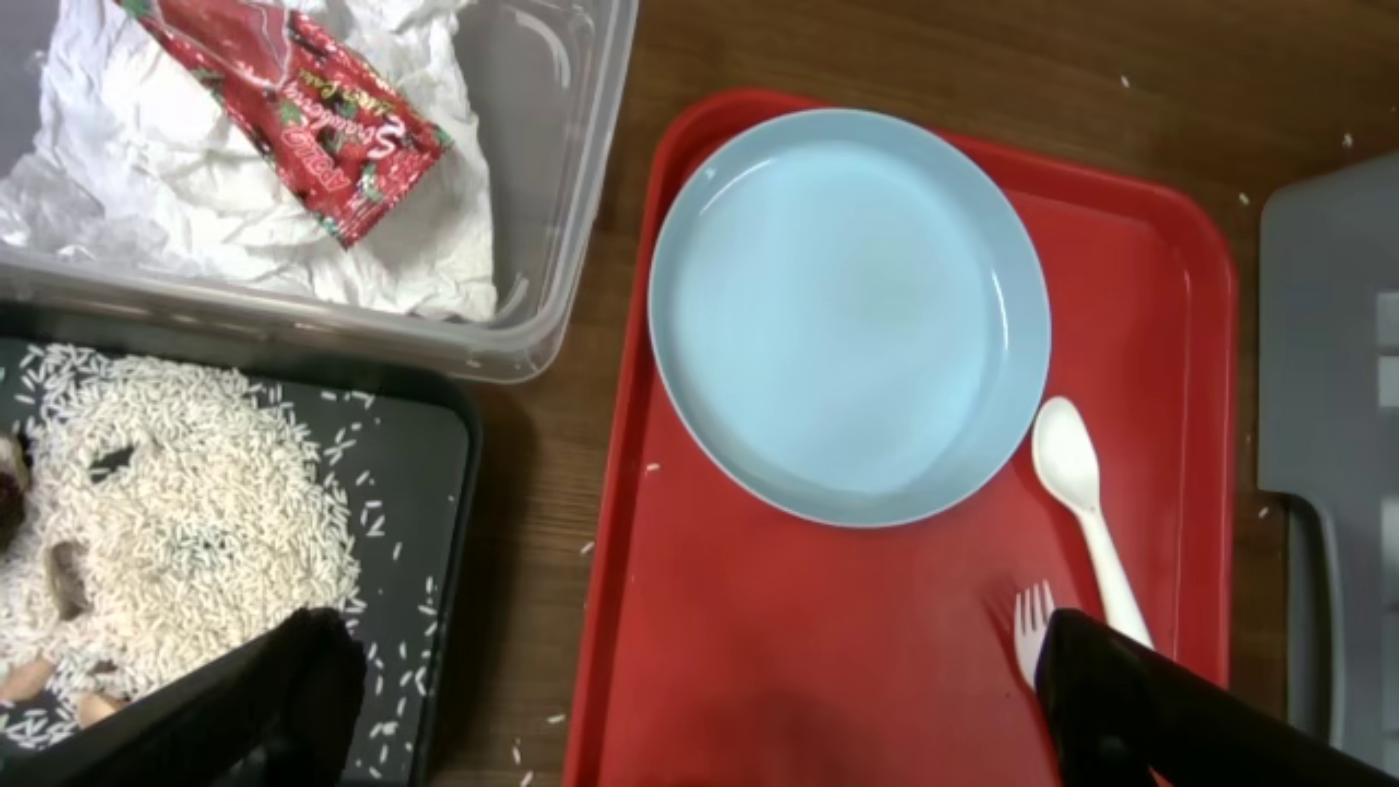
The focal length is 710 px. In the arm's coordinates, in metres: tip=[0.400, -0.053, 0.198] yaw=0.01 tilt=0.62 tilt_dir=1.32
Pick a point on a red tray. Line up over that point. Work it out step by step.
Red tray: at (798, 663)
Going straight down, the gripper lands at: (610, 546)
Gap right in the image ≈ 0.082 m
Gap up in the image ≈ -0.051 m
Image right, in the arm's axes = (cos(yaw), sin(yaw)) = (cos(0.01), sin(0.01)) = (1.000, 0.010)
Image up, in the arm's axes = (-sin(yaw), cos(yaw)) = (-0.010, 1.000)
Move = gap right * image right + gap up * image up = 0.082 * (1.000, 0.010) + (-0.051) * (-0.010, 1.000) = (0.083, -0.050) m
Goal = tip + move = (0.400, -0.053) + (0.083, -0.050) = (0.483, -0.103) m
Distance to move = sqrt(0.083^2 + (-0.050)^2) = 0.097 m
Lined up before moving (within 0.02 m)? 0.097 >= 0.02, so no
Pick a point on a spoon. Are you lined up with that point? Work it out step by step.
Spoon: at (1061, 444)
Going straight down, the gripper lands at: (610, 546)
Gap right in the image ≈ 0.207 m
Gap up in the image ≈ 0.045 m
Image right, in the arm's axes = (cos(yaw), sin(yaw)) = (cos(0.01), sin(0.01)) = (1.000, 0.010)
Image up, in the arm's axes = (-sin(yaw), cos(yaw)) = (-0.010, 1.000)
Move = gap right * image right + gap up * image up = 0.207 * (1.000, 0.010) + 0.045 * (-0.010, 1.000) = (0.207, 0.047) m
Goal = tip + move = (0.400, -0.053) + (0.207, 0.047) = (0.607, -0.006) m
Distance to move = sqrt(0.207^2 + 0.047^2) = 0.212 m
Lined up (within 0.02 m)? 0.212 >= 0.02, so no
